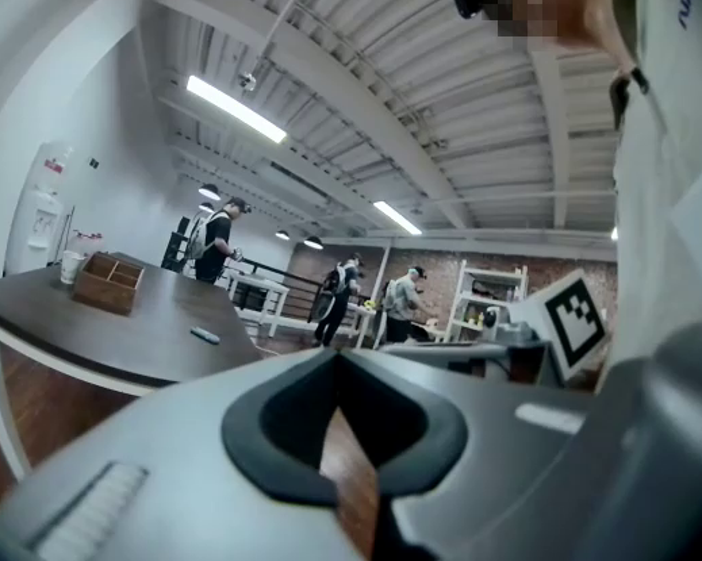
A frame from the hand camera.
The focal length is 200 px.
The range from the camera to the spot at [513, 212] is 284.2 centimeters.
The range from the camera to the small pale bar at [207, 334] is 55.6 centimeters.
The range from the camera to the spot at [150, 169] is 255.6 centimeters.
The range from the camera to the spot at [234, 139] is 290.3 centimeters.
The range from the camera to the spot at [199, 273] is 176.8 centimeters.
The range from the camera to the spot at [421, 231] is 355.8 centimeters.
